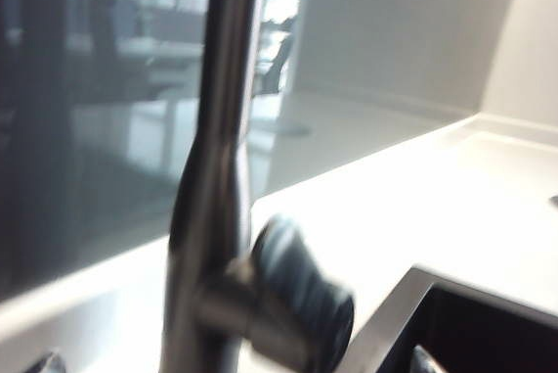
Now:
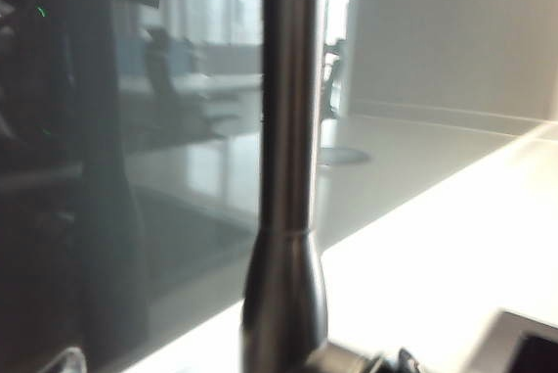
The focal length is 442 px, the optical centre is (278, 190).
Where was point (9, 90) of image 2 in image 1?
out of view
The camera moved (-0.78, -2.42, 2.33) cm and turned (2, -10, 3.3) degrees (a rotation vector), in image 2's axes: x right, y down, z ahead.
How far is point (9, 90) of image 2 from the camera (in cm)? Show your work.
Match in image 1: out of view, so can't triangulate
Depth ≈ 15.5 cm
